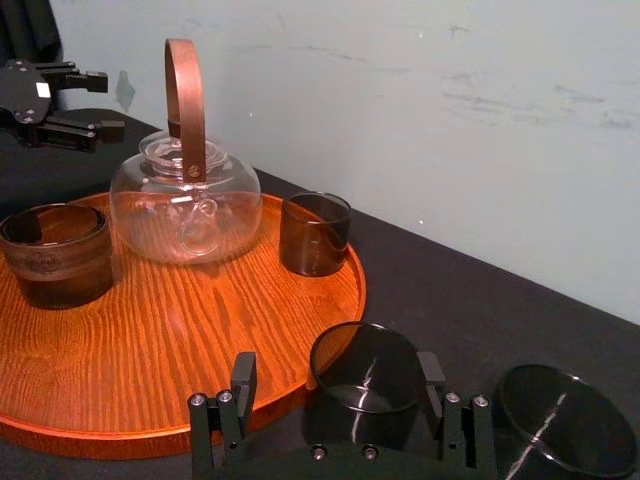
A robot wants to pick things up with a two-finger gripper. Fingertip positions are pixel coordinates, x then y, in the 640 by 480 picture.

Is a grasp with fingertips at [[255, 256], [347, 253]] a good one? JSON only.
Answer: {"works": false, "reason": "slips"}

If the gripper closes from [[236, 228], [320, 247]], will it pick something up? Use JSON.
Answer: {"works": false, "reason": "finger_hits_object"}

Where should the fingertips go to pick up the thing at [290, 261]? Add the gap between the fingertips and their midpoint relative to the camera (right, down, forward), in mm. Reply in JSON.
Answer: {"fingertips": [[269, 228], [358, 238]], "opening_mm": 86, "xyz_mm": [-8, -12, 379]}

